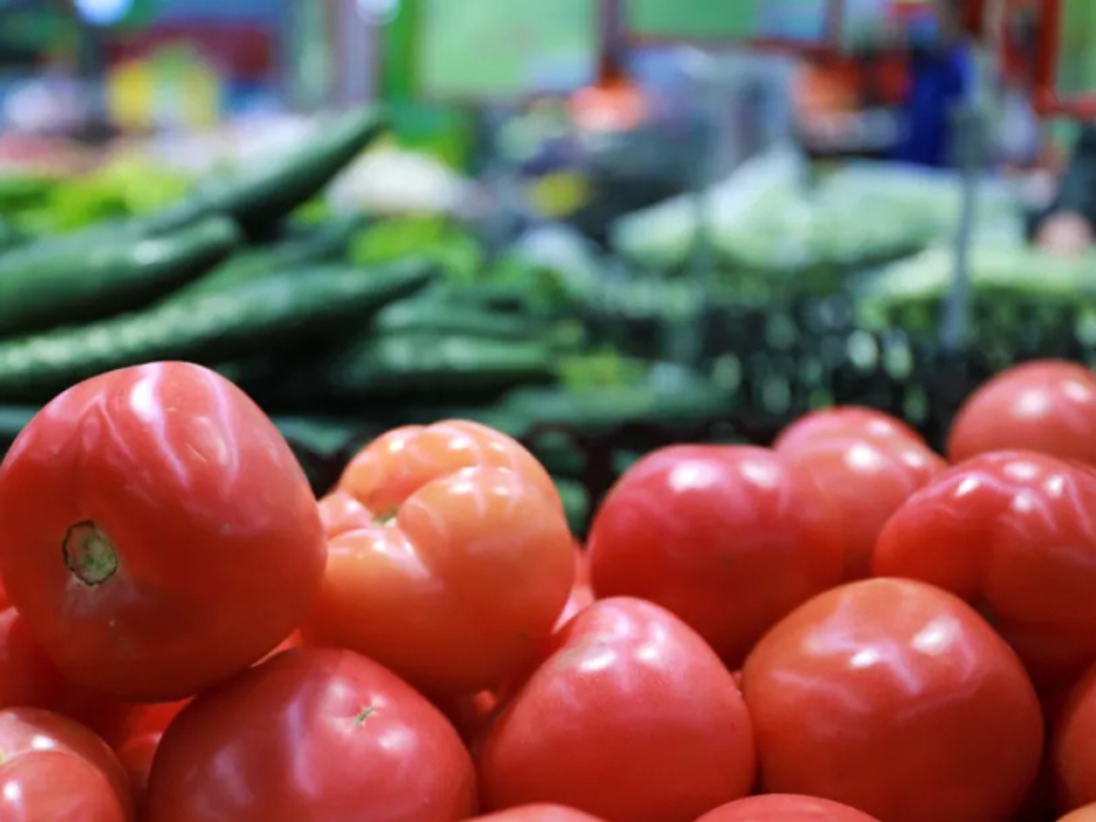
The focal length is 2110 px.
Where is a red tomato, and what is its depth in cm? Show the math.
Pixel: (157, 530)
Edge pixels: (87, 380), (224, 677)
Size in the image = √((224 - 87)² + (677 - 380)²) = 327 px
Physical size ≈ 8.1 cm
Depth = focal length × physical size / size in the image = 2110 × 8.1 / 327 = 52.3 cm
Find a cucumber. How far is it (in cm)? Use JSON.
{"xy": [137, 338], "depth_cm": 90.1}
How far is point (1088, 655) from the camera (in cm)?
57.5
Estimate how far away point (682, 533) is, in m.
0.595
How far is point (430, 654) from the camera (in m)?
0.558
